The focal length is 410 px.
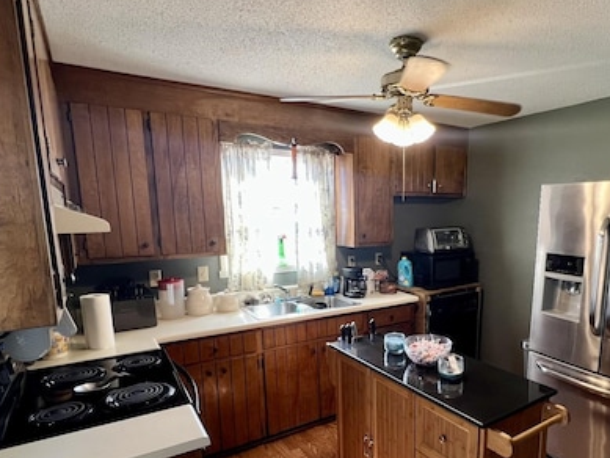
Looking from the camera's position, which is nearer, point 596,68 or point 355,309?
point 596,68

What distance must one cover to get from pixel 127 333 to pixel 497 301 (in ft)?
9.67

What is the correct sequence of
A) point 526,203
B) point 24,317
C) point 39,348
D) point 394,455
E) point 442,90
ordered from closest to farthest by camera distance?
point 24,317, point 394,455, point 39,348, point 442,90, point 526,203

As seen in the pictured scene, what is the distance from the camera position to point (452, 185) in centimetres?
381

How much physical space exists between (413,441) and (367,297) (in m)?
1.84

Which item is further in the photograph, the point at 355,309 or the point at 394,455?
the point at 355,309

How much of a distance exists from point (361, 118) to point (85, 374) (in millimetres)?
2569

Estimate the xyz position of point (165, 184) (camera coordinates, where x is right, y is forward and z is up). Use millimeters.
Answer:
(-831, 2818, 250)

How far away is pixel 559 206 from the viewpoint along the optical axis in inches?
87.6

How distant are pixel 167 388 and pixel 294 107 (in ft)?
7.09

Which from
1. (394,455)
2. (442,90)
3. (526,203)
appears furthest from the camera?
(526,203)

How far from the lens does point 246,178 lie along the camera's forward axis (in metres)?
3.25

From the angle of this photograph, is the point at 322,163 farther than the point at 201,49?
Yes

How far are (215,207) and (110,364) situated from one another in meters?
1.23

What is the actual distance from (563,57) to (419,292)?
1.92m

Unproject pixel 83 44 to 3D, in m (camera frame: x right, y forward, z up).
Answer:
(-1.01, 2.31, 0.85)

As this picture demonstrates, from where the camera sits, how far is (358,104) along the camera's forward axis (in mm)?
3216

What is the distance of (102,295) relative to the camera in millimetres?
2408

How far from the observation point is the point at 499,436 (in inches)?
45.3

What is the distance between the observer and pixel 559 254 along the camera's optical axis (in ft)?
7.31

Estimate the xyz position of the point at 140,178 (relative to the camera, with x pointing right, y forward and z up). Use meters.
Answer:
(-0.95, 2.75, 0.28)

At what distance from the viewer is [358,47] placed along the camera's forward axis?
6.94 ft

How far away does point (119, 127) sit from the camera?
2.71m
